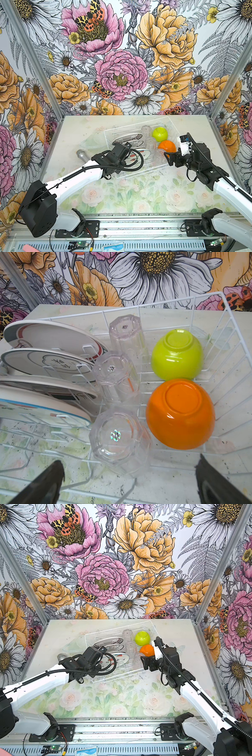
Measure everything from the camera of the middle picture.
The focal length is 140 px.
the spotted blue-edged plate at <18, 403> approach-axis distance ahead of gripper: 6 centimeters
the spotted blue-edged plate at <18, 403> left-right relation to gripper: left
